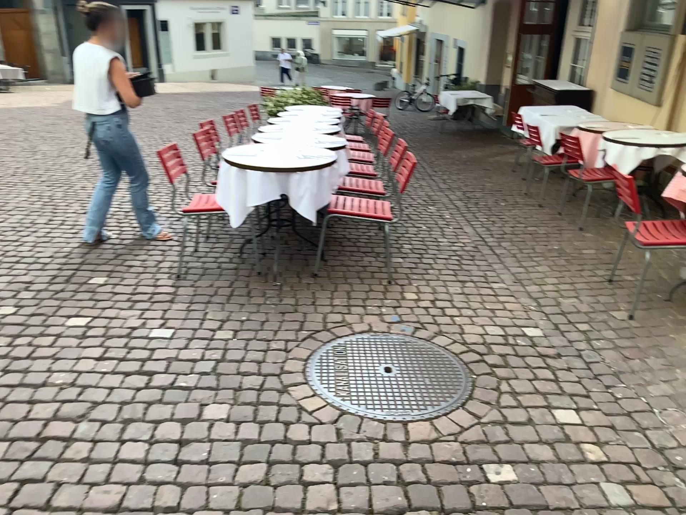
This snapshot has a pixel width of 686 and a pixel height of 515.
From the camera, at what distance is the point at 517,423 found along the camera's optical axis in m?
2.19

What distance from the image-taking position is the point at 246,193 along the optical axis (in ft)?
11.1

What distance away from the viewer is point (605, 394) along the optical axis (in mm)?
2406

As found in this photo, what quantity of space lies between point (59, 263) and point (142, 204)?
708mm

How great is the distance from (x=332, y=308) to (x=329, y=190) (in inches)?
31.1

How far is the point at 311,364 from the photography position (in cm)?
256

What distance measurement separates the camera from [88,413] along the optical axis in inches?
84.6

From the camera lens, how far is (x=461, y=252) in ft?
13.9

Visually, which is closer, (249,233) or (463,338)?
(463,338)

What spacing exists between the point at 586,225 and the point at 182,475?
4.18m

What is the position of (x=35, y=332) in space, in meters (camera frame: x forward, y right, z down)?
(2.75, -1.46, 0.36)

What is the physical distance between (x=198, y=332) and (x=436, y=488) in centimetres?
144

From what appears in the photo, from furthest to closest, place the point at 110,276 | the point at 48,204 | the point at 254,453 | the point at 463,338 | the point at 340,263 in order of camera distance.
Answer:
the point at 48,204 > the point at 340,263 > the point at 110,276 > the point at 463,338 > the point at 254,453

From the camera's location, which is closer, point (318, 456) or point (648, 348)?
point (318, 456)

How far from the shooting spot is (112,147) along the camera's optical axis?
3941 millimetres

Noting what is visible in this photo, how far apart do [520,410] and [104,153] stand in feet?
10.5

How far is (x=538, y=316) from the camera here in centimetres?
315

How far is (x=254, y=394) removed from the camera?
232 cm

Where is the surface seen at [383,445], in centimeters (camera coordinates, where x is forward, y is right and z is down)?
(205, 16, 67)

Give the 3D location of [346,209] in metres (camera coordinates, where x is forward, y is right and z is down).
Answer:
(3.58, 0.05, -0.30)

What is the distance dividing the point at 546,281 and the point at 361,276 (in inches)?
46.8

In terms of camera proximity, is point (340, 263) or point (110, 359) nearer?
point (110, 359)

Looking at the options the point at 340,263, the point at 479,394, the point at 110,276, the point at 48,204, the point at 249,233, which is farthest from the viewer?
the point at 48,204
